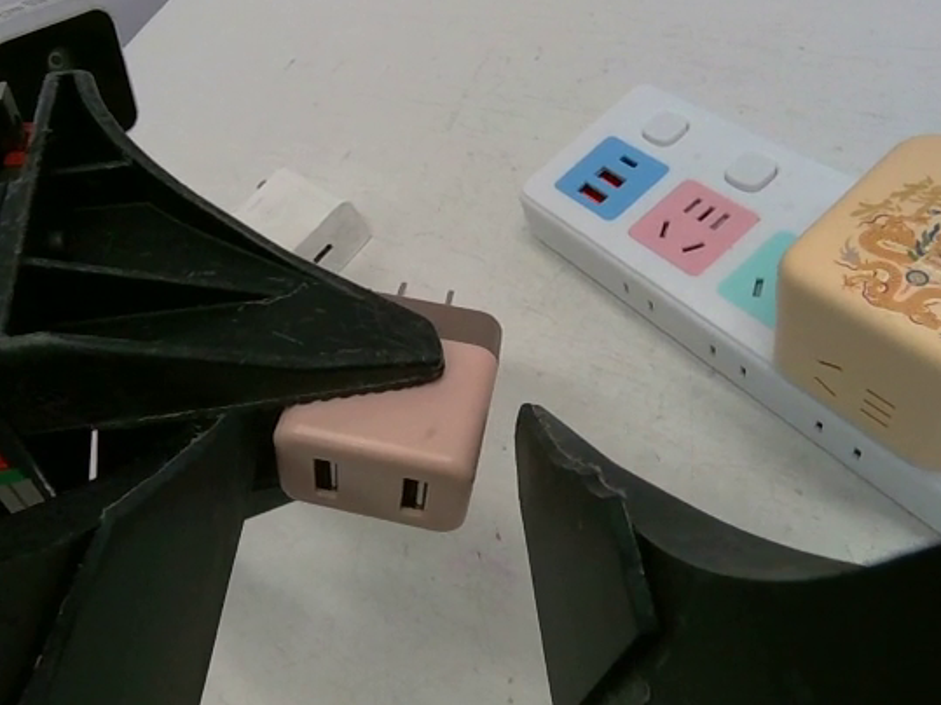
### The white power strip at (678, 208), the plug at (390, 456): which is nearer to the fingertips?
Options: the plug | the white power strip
the plug

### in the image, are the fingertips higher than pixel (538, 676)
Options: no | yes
yes

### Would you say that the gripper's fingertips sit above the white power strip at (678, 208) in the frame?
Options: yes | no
no

